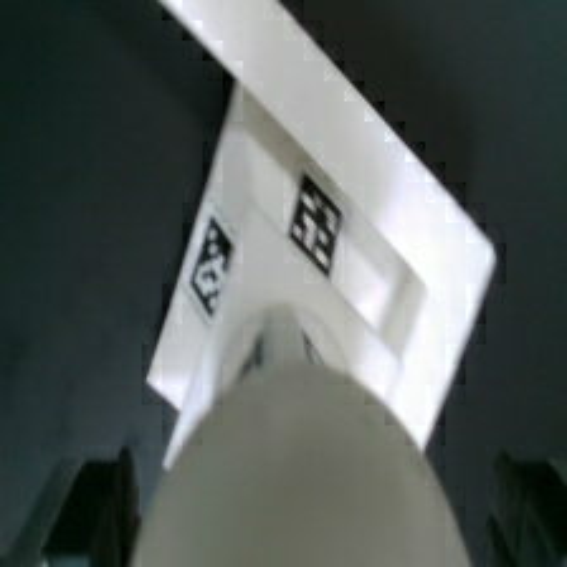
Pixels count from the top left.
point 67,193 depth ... 17.5 cm
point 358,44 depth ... 17.4 cm
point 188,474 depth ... 6.9 cm
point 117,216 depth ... 17.7 cm
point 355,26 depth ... 17.3 cm
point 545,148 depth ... 18.5 cm
